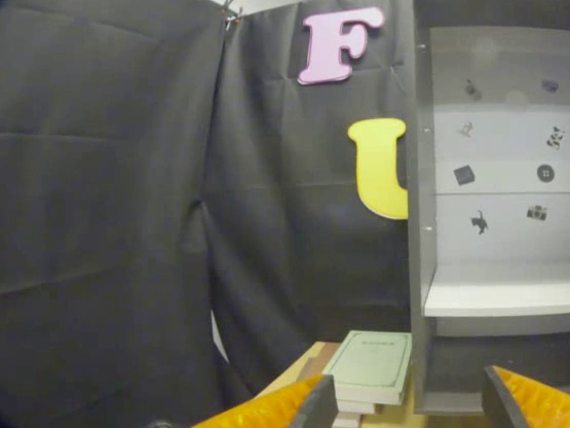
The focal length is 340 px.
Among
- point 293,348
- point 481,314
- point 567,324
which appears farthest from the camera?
point 293,348

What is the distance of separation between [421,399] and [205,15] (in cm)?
154.9

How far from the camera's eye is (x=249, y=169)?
3.544 feet

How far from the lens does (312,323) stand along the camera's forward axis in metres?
1.020

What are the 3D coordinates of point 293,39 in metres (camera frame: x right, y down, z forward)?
(-0.028, -0.717, 1.065)

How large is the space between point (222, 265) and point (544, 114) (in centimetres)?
106.8

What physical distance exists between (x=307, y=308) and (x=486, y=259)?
0.598 m

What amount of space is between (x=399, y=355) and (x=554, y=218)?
50.0cm

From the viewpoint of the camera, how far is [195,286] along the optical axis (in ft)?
3.437

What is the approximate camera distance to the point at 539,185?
0.537 metres

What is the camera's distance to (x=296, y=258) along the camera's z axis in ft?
3.369

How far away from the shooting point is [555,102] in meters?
0.503

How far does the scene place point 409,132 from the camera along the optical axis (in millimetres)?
383

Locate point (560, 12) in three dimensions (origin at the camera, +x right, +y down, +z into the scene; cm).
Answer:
(49.5, -48.9, 36.5)

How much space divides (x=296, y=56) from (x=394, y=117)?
0.469 meters

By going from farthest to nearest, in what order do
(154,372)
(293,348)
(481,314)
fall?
(293,348), (154,372), (481,314)

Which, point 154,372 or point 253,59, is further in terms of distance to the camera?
point 253,59

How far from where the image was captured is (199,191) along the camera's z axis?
1.128m

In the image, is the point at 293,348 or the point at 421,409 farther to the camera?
the point at 293,348

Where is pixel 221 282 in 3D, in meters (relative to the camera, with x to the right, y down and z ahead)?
(-0.233, 0.259, 1.108)

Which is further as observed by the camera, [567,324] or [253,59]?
[253,59]

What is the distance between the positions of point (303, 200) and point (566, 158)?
74.2 cm

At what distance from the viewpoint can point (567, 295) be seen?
33.6cm
